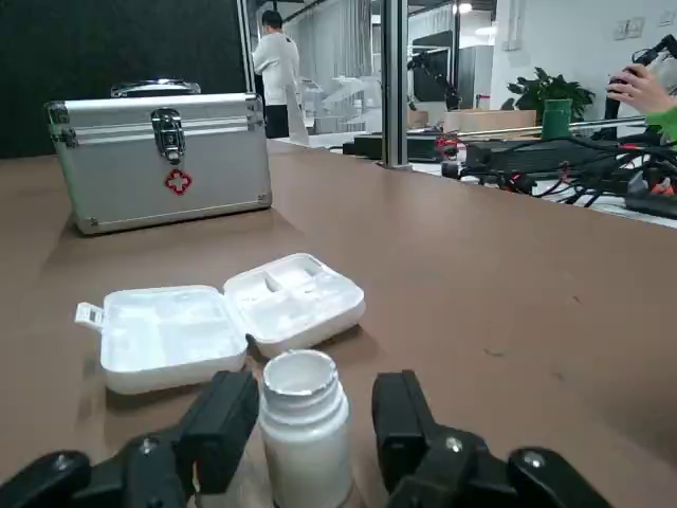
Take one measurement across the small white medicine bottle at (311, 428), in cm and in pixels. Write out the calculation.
Real span ≈ 2.9 cm
Endpoints: (262, 431), (346, 427)
Span in the image = √((346 - 262)² + (431 - 427)²) = 84 px
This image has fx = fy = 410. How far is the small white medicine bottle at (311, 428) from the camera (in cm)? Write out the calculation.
Depth = focal length · real span / span in the image = 410 · 2.9 / 84 = 14.2 cm
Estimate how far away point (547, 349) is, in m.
0.242
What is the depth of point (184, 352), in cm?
22.7
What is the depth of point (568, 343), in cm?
24.7
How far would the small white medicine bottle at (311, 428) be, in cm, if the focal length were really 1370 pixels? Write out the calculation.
Depth = focal length · real span / span in the image = 1370 · 2.9 / 84 = 47.3 cm
